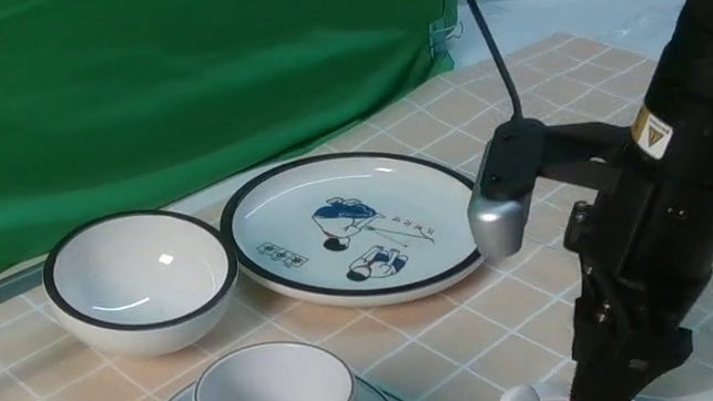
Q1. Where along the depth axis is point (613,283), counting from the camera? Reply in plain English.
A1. Relative to the camera, point (613,283) sits at a depth of 47 cm.

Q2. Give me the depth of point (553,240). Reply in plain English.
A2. From the viewpoint of this photo, point (553,240) is 71 cm away.

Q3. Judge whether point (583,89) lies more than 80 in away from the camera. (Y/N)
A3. N

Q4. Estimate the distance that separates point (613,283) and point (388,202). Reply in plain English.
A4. Measured in 3D, the distance from point (613,283) to point (388,202) is 29 cm.

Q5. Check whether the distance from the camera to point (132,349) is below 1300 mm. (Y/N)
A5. Y

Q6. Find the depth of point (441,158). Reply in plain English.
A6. In camera coordinates, point (441,158) has a depth of 82 cm.

